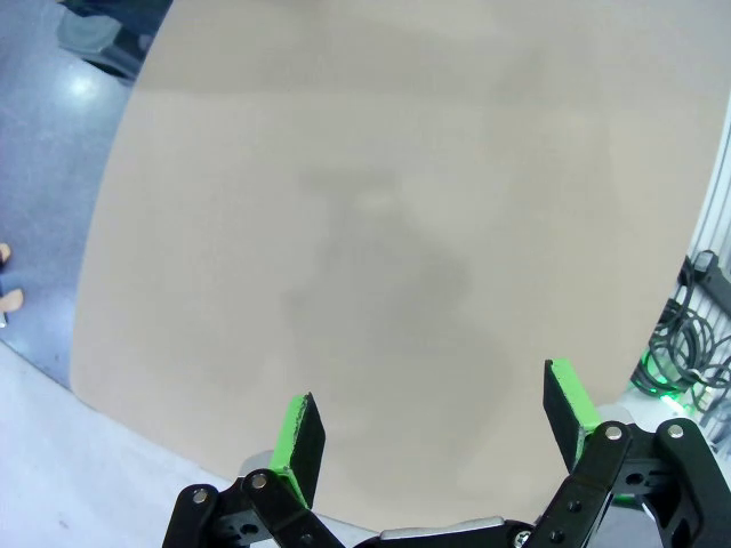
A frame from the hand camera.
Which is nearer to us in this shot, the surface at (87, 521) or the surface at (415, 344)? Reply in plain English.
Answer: The surface at (415, 344) is in front.
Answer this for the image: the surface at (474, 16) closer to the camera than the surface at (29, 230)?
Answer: Yes
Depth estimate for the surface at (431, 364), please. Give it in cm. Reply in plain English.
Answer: Roughly 39.1 centimeters from the viewpoint.
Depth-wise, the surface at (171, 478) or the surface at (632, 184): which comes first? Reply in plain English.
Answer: The surface at (632, 184) sits closer.
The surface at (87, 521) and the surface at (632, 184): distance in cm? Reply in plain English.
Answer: The distance is about 254.8 centimeters.
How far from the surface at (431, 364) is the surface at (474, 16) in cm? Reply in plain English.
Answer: I'd say 33.4 centimeters.
